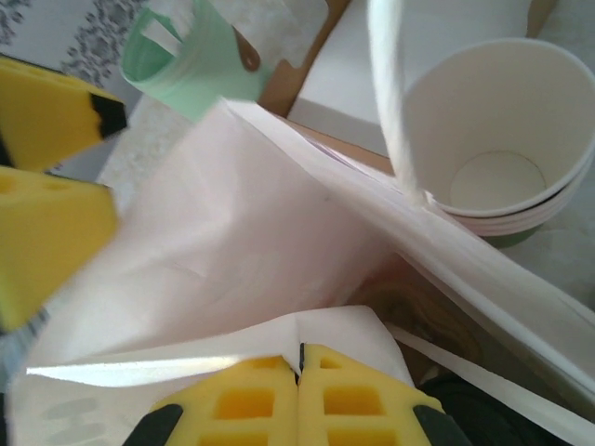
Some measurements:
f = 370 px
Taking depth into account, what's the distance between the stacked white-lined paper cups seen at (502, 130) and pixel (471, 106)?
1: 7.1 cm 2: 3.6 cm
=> 2
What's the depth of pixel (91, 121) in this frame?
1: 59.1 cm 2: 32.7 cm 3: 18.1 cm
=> 3
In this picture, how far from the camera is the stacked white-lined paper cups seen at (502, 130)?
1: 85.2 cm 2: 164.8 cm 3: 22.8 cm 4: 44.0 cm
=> 3
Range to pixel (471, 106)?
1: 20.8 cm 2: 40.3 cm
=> 1
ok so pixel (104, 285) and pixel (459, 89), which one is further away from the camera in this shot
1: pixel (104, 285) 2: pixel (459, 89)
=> 2
